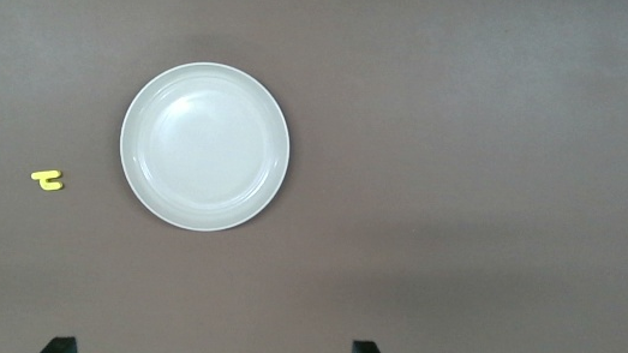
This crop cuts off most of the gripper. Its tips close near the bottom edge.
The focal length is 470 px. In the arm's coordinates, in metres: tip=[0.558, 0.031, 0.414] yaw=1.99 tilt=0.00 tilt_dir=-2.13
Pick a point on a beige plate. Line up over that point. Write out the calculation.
Beige plate: pixel (204, 145)
Spot straight below the gripper: (238, 193)
Offset right in the image ≈ -0.040 m
Offset up in the image ≈ 0.058 m
Image right, in the arm's axes = (cos(yaw), sin(yaw)) = (cos(1.99), sin(1.99)) = (-0.407, 0.913)
Image up, in the arm's axes = (-sin(yaw), cos(yaw)) = (-0.913, -0.407)
Move = offset right × image right + offset up × image up = -0.040 × (-0.407, 0.913) + 0.058 × (-0.913, -0.407) = (-0.037, -0.060) m
New position = tip + move = (0.558, 0.031) + (-0.037, -0.060) = (0.521, -0.029) m
Length of the move = √((-0.037)² + (-0.060)²) = 0.070 m
Lined up before moving (within 0.02 m)? 0.070 ≥ 0.02, so no
